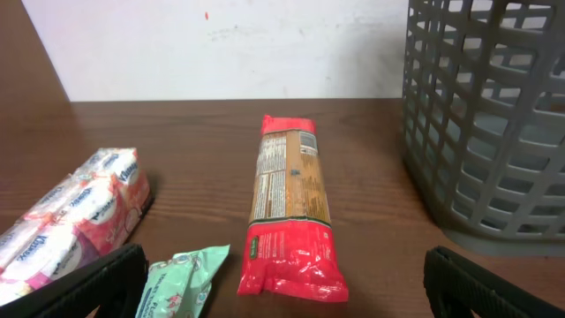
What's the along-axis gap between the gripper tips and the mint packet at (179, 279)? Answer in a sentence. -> The approach-axis offset between the TCP and the mint packet at (179, 279) is 0.083 meters.
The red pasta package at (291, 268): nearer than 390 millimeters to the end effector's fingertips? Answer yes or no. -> yes
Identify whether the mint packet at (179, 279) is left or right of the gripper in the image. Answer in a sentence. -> Compared with the jaws, the mint packet at (179, 279) is off to the left.
